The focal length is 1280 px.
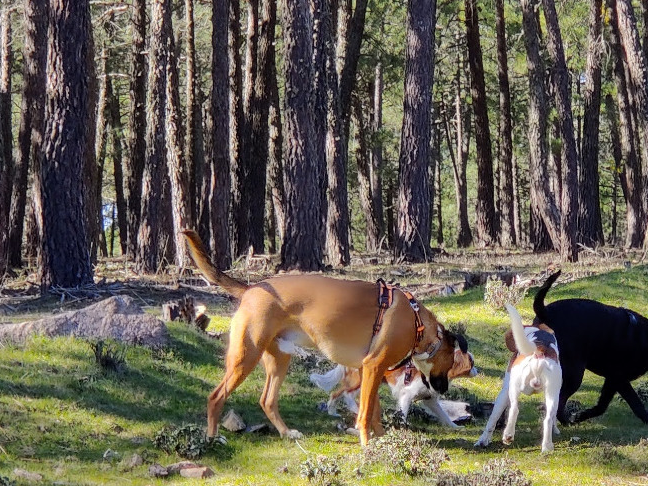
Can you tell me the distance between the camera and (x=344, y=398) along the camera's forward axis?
9.28m

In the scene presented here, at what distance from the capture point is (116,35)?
105 feet

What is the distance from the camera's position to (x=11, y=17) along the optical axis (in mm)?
29223

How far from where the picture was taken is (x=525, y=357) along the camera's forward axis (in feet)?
25.6

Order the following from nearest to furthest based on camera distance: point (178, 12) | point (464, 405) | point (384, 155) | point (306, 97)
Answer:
point (464, 405), point (306, 97), point (178, 12), point (384, 155)

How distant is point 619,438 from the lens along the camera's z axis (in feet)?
27.5

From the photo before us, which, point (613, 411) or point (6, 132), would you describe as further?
point (6, 132)

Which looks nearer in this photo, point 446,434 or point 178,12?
point 446,434

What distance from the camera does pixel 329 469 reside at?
719 cm

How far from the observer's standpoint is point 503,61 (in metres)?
31.0

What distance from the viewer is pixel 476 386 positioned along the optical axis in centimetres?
1057

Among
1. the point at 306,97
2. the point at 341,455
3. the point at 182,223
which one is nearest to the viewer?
the point at 341,455

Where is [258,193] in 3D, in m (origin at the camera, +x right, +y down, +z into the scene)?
(-1.18, -0.93, 24.74)

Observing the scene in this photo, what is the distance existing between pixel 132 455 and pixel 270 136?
23.3 metres

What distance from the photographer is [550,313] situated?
8461 millimetres

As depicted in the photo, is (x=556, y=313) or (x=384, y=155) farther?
(x=384, y=155)

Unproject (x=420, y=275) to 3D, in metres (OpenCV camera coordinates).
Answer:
(1.49, 0.50, 20.03)

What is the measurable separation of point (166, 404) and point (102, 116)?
856 inches

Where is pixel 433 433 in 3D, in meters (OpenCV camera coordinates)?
(0.74, 1.29, 8.70)

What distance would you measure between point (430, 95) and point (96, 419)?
532 inches

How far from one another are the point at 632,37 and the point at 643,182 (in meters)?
8.15

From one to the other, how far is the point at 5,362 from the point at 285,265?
10.6 meters

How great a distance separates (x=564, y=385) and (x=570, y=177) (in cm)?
1508
